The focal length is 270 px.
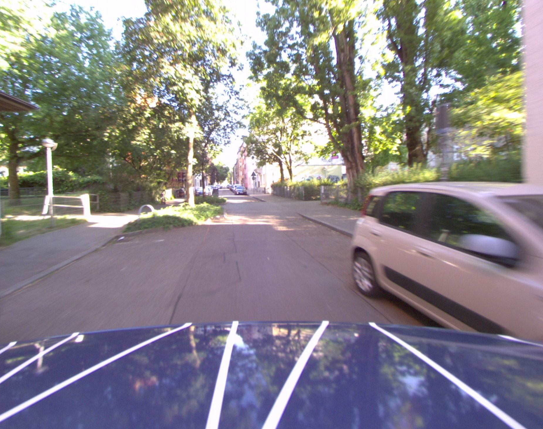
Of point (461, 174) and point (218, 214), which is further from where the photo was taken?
point (218, 214)

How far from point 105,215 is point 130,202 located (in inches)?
82.3

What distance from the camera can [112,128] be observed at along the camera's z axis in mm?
10881

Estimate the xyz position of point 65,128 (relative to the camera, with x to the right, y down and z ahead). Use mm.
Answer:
(-13861, -5657, 15582)

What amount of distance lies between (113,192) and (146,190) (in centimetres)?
406

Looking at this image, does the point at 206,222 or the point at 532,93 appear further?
the point at 206,222

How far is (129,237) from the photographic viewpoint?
27.0 feet

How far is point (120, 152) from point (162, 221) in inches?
705

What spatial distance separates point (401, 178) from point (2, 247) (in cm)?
1226

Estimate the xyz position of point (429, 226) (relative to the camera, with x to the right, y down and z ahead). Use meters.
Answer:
(1.51, 0.10, 2.89)

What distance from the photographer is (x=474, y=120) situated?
33.9 ft

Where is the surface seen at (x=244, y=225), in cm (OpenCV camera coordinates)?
(-119, 42, 1062)

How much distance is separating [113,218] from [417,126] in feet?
52.1

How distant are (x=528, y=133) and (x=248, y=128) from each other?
2137 centimetres

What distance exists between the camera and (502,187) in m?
6.56

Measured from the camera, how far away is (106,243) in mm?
7402

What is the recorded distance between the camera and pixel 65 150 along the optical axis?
51.4 feet

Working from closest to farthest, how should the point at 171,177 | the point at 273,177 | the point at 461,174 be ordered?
the point at 461,174, the point at 171,177, the point at 273,177

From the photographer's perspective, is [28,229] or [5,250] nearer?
[5,250]

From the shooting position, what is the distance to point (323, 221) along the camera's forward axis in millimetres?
11062

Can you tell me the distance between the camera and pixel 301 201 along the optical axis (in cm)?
2155

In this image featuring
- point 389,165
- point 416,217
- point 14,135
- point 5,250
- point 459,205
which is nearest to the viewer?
point 459,205

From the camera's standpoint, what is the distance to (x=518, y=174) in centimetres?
638
